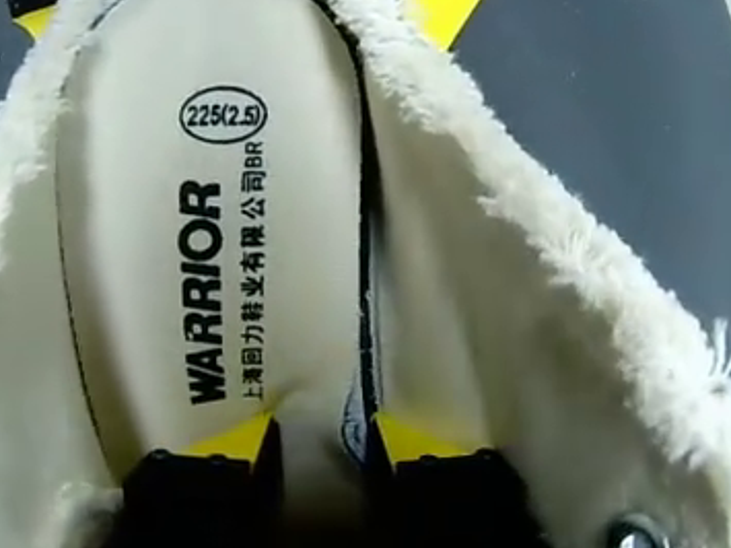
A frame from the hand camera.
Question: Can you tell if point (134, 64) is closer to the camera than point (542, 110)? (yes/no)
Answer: yes

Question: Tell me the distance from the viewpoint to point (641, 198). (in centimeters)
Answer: approximately 12.5 centimeters

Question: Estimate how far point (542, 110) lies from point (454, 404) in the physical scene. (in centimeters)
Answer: approximately 8.9 centimeters

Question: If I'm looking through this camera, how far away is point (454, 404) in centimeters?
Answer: approximately 8.4 centimeters

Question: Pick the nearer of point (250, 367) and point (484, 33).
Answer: point (250, 367)

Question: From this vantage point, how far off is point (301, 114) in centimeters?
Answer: approximately 8.0 centimeters

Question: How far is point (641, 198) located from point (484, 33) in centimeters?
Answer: approximately 7.4 centimeters

